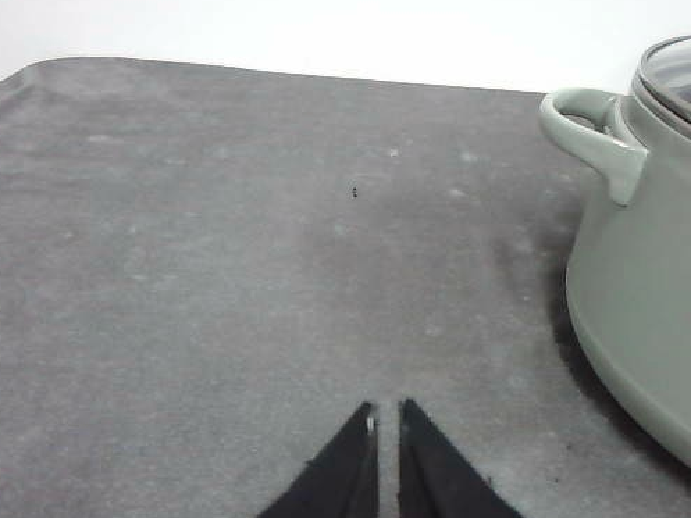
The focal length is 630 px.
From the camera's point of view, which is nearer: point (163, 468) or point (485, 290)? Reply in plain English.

Point (163, 468) is nearer.

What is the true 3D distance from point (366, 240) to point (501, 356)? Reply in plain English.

roughly 130mm

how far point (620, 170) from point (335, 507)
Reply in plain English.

Straight line: 211mm.

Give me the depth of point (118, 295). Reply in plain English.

It's 353mm away.

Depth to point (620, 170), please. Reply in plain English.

I'd estimate 242mm.

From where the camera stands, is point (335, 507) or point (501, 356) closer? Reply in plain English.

Point (335, 507), it seems.

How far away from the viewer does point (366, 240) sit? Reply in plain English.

I'd estimate 412mm.

